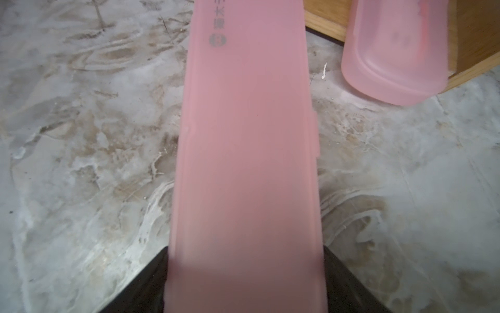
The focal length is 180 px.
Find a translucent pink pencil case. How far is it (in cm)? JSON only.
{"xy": [394, 58], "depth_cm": 13.4}
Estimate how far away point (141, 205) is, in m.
0.12
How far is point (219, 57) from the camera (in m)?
0.11
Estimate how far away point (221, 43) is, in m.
0.11
